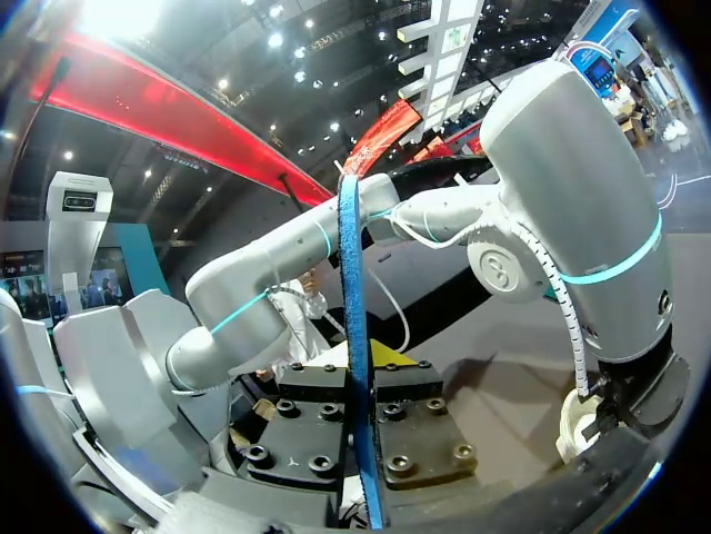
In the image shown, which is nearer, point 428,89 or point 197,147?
point 197,147

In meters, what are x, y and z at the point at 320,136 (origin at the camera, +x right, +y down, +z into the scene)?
(-1.139, -3.416, 6.058)

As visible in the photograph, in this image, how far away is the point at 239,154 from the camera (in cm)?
470.0

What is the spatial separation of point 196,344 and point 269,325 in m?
0.164

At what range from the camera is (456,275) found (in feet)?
8.142

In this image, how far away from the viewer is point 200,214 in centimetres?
565.9

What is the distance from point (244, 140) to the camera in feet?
14.776

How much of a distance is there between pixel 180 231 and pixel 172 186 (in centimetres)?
184.5

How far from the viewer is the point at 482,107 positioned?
620.2 cm

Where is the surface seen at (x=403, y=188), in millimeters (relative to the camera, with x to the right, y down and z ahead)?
(492, -764, 2568)

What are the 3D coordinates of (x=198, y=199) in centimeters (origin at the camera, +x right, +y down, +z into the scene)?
(-441.3, -153.4, 519.1)

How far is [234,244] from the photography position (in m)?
6.040

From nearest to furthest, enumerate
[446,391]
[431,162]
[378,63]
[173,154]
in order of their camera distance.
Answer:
[446,391] < [431,162] < [173,154] < [378,63]

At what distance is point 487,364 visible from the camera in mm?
519

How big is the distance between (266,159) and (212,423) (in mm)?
6059

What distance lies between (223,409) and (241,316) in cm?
32.0

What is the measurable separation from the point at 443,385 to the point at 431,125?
7.594 meters

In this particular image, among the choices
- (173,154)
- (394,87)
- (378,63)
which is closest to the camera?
(173,154)

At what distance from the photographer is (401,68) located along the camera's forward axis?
4826mm

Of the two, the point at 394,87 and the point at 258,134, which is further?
the point at 394,87

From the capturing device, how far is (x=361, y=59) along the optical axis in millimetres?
4311

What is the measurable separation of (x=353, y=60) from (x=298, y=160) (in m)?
3.307
